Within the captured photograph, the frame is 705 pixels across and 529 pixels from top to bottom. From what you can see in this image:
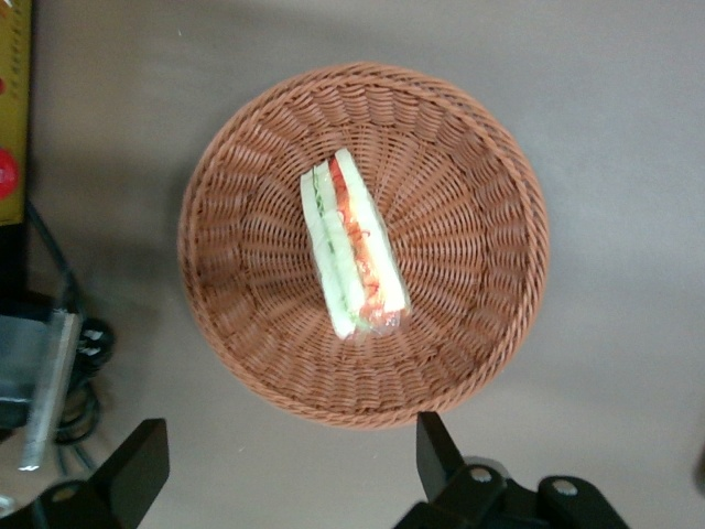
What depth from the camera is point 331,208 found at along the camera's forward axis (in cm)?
31.5

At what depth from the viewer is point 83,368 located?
0.407m

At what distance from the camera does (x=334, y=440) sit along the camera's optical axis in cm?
43.8

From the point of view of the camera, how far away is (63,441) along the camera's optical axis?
0.434 meters

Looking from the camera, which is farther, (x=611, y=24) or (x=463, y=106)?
(x=611, y=24)

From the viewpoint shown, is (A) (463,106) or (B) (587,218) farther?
(B) (587,218)

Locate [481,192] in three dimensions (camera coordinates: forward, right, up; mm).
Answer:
(356, 105, 65)

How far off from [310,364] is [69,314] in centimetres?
20.3

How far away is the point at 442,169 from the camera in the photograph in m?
0.359

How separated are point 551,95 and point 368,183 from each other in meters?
0.169

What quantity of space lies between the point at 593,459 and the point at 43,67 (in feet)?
2.073

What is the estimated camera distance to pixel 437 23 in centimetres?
34.7

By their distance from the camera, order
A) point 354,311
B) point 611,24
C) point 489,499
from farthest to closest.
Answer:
1. point 611,24
2. point 354,311
3. point 489,499

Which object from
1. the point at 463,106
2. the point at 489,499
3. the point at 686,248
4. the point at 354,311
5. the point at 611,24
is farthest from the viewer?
the point at 686,248

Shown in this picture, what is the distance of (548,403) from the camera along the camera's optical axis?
1.366 ft

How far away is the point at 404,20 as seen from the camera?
34.8 cm

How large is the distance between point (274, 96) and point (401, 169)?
11.6 centimetres

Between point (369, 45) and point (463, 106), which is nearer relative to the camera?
point (463, 106)

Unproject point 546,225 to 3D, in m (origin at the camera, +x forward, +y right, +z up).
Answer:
(0.321, 0.144, 0.034)

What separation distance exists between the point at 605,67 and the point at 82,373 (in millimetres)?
541

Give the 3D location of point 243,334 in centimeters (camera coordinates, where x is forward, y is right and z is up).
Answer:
(38.2, -10.0, -5.7)

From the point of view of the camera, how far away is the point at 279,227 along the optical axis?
1.242 feet

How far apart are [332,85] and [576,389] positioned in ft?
1.166
